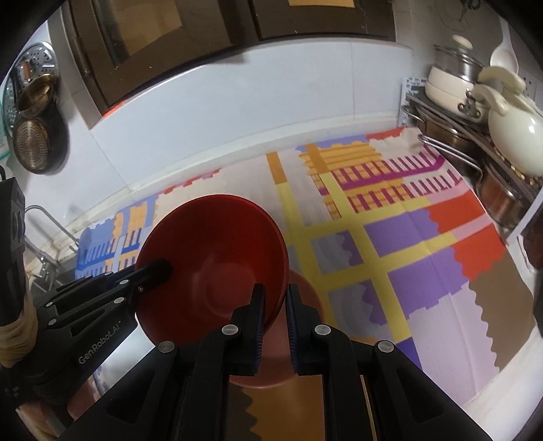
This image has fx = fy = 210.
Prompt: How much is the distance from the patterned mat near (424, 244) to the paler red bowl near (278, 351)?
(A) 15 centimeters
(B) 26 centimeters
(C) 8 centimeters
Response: B

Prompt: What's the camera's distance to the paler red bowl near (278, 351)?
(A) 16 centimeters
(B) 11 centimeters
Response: A

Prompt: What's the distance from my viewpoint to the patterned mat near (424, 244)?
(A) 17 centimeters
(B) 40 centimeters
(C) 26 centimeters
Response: C

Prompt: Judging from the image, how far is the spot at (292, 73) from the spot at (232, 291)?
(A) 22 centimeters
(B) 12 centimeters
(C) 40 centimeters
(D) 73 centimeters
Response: C

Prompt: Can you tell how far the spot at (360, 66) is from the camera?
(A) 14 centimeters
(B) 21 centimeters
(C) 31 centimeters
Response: C

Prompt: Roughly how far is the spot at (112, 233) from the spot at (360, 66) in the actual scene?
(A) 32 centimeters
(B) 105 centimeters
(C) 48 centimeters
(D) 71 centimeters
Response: D

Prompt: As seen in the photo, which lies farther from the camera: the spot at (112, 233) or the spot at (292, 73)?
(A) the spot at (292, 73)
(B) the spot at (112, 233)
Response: B

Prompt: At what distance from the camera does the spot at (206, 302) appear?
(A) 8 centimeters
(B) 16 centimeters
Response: B

